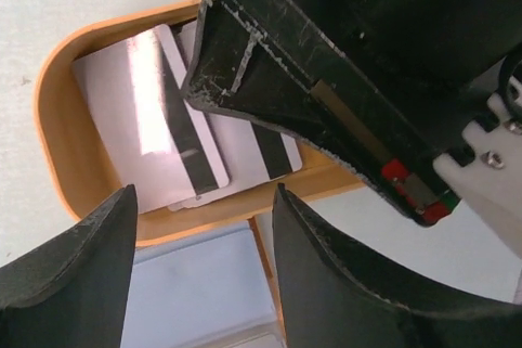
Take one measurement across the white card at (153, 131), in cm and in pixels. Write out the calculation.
Actual span ≈ 8.5 cm
Endpoints: (119, 43), (181, 200)
Span in pixels = √((181 − 119)² + (200 − 43)²) = 169 px
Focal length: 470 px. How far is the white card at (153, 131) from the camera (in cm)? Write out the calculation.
Depth = focal length × actual span ÷ span in pixels = 470 × 8.5 ÷ 169 = 23.6 cm
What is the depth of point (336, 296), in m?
0.078
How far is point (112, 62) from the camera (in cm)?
23.2
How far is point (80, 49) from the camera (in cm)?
22.3
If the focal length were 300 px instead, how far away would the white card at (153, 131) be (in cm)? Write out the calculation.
Depth = focal length × actual span ÷ span in pixels = 300 × 8.5 ÷ 169 = 15.1 cm
